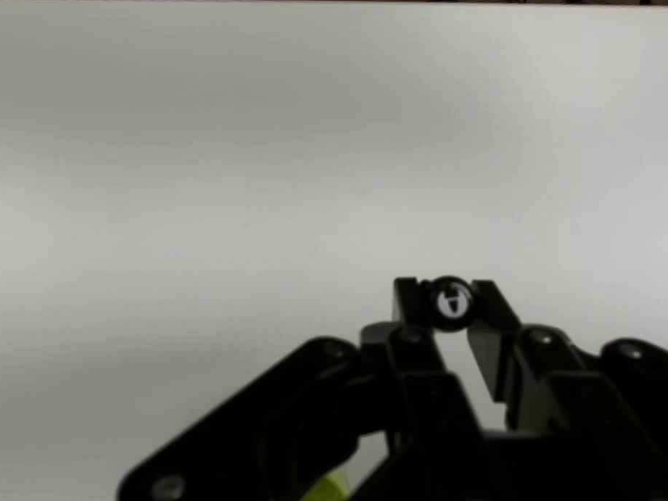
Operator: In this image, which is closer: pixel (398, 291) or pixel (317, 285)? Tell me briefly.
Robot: It looks like pixel (398, 291) is nearer.
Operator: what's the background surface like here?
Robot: It's a plain, smooth, pale grey-white surface.
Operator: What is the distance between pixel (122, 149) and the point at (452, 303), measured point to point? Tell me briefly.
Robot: Somewhere around 32.7 centimeters.
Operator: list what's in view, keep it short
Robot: black gripper, small dark round object, pale surface, bit of yellow-green
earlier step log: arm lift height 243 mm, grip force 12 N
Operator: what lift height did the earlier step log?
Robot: 243 mm
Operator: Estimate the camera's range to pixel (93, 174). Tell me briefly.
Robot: 40.1 centimeters.
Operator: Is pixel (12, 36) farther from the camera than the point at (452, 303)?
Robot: yes
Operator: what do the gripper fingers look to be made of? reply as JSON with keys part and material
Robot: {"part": "gripper fingers", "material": "black plastic or metal"}
